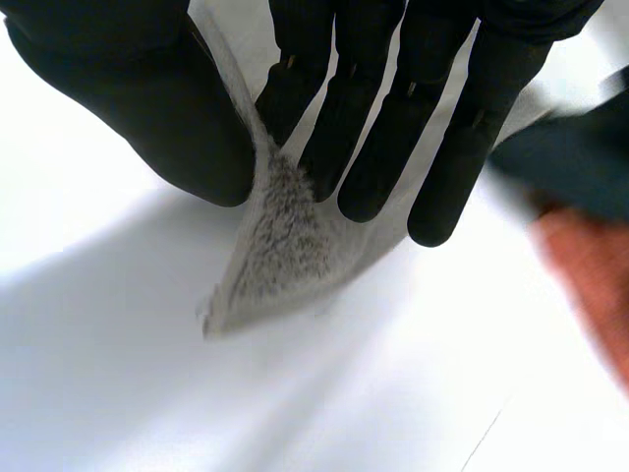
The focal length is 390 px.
the spot at pixel <41, 443> range from camera: 153mm
which nearer the spot at pixel <269, 401> or the spot at pixel <458, 451>: The spot at pixel <269, 401>
the spot at pixel <331, 444> z distance from camera: 204mm
the spot at pixel <49, 372> depth: 158mm
the spot at pixel <166, 294> camera range: 185mm
distance camera to the spot at pixel <491, 440>: 248mm
